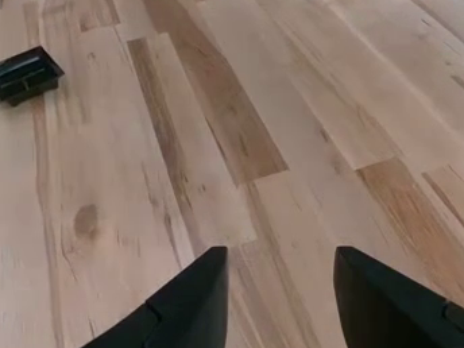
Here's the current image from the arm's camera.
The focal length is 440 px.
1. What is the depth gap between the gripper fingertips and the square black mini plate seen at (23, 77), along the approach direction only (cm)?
32 cm
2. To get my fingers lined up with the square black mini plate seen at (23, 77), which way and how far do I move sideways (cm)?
22 cm to the left
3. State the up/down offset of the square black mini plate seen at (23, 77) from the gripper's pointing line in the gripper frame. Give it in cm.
1 cm up
